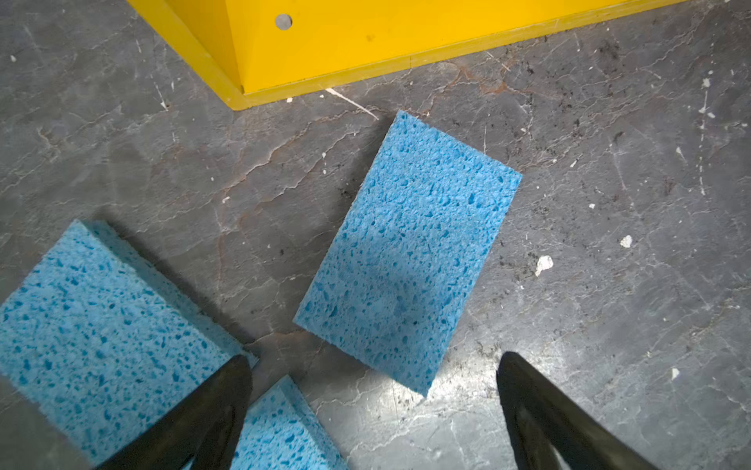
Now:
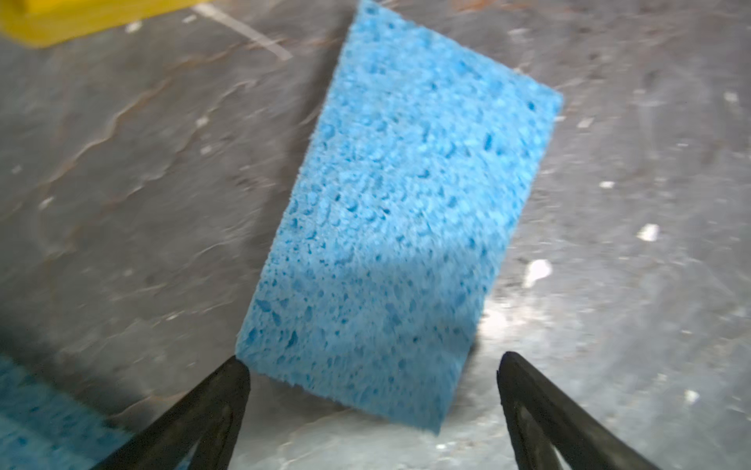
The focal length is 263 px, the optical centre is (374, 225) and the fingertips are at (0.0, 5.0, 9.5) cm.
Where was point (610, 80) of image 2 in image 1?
[588, 137]
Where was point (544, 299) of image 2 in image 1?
[549, 285]
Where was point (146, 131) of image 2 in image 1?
[290, 159]
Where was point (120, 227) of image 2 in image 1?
[267, 217]
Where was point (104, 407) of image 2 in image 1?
[242, 338]
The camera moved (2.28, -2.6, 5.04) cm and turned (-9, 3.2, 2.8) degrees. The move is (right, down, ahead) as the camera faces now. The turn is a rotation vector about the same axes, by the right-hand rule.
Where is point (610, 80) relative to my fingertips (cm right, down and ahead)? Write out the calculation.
Same point in image 1: (588, 137)
Lens distortion: small
Corrected for the turn = (588, 137) rotated by (9, -3.2, -2.8) degrees = (573, 83)
Parallax in x = 573 - 610 = -37 px
Pixels from centre = 573 - 374 = 199 px
Depth = (focal length * move right - pixels from centre * move ahead) / parallax = (263 * 2.28 - 199 * 5.04) / (-37) = (599.64 - 1002.96) / (-37) = -403.32 / (-37) = 10.9 cm
Right of the camera ≈ 9.8 cm
Down from the camera ≈ -5.7 cm
Offset = (right, down, depth) - fingertips = (9.8, -5.7, 10.9) - (0.0, 5.0, 9.5) = (9.8, -10.7, 1.4) cm
Between the fingers? no
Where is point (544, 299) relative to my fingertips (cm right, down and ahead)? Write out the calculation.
Same point in image 1: (549, 285)
Lens distortion: small
Corrected for the turn = (549, 285) rotated by (9, -3.2, -2.8) degrees = (527, 234)
Parallax in y = 234 - 299 = -65 px
Pixels from centre = 234 - 225 = 9 px
Depth = (focal length * move down - pixels from centre * move ahead) / parallax = (263 * (-2.6) - 9 * 5.04) / (-65) = (-683.8 - 45.36) / (-65) = -729.16 / (-65) = 11.2 cm
Right of the camera ≈ 7.2 cm
Down from the camera ≈ 3.0 cm
Offset = (right, down, depth) - fingertips = (7.2, 3.0, 11.2) - (0.0, 5.0, 9.5) = (7.2, -2.0, 1.7) cm
Between the fingers? no
